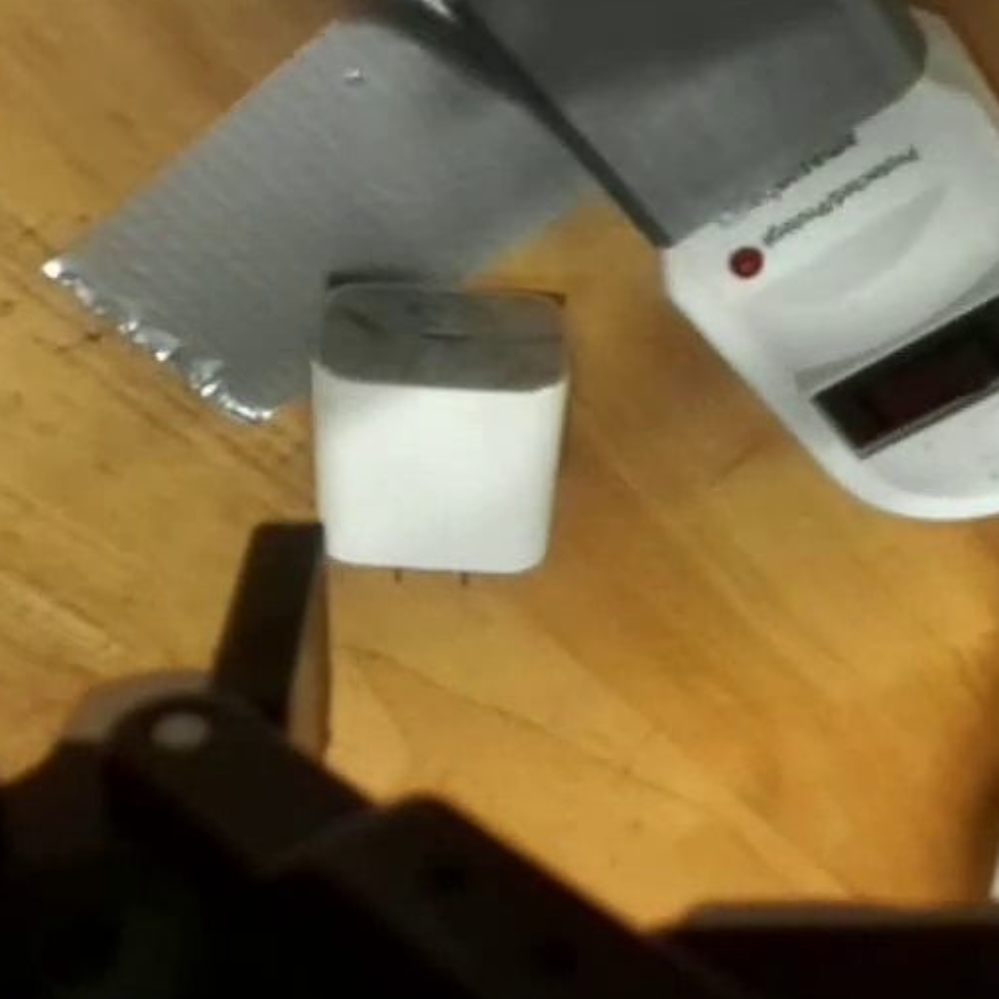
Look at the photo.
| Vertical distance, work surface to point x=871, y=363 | 0.04 m |
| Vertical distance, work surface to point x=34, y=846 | 0.15 m |
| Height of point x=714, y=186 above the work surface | 0.03 m |
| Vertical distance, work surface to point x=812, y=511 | 0.00 m |
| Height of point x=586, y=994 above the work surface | 0.17 m |
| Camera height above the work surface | 0.21 m |
